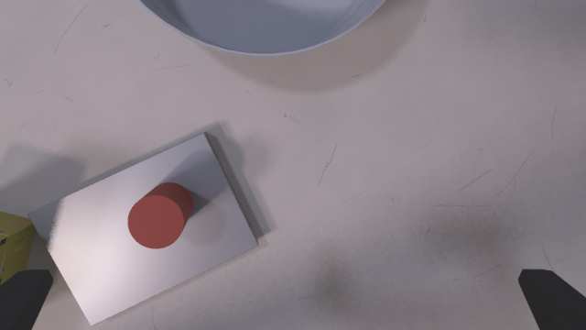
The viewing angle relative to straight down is 9°.
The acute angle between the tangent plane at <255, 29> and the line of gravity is 90°.
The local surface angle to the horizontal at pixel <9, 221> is 90°.
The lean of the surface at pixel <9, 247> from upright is 0°.
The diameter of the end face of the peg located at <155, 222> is 3.2 cm.
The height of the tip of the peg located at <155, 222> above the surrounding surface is 5.2 cm.
